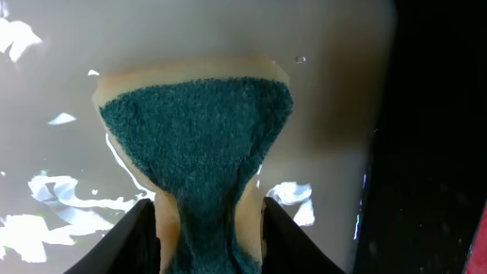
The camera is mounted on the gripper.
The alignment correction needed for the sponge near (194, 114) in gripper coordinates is 3 mm left and 33 mm up.
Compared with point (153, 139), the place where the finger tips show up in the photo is lower.
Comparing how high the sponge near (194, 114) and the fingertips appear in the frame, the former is higher.
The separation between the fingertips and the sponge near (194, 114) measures 33 mm.
